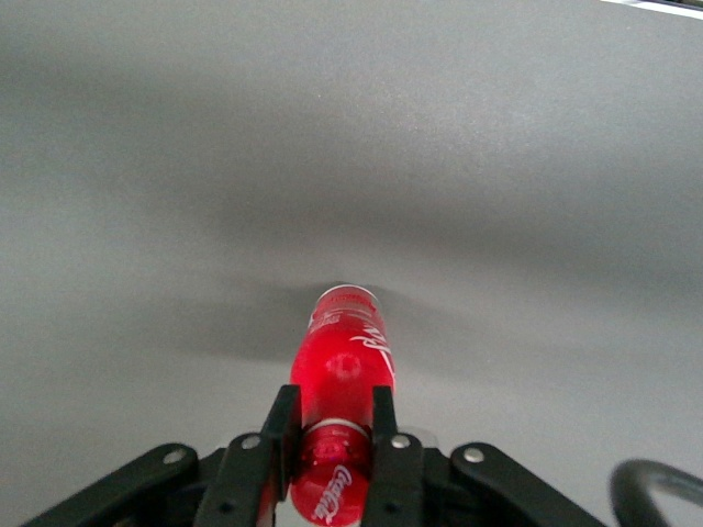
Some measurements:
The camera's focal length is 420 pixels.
Next, the distance between the spot at pixel (44, 227) and the coke bottle at pixel (344, 349).
0.263 m
Next, the distance between the spot at pixel (137, 388) and the spot at pixel (348, 326).
0.220 m
Next, the distance between the spot at pixel (267, 361) and the spot at pixel (272, 477).
0.225 m
Next, the distance between the spot at pixel (236, 121) and the spot at pixel (216, 260).
0.102 m
If I'm looking through this camera, how far away is the spot at pixel (236, 121)?
0.299 m
Which is closer to the camera if you compare the spot at pixel (216, 260) and the coke bottle at pixel (344, 349)?
the coke bottle at pixel (344, 349)
quick check: the spot at pixel (44, 227) or the spot at pixel (348, 326) closer to cam?
the spot at pixel (348, 326)
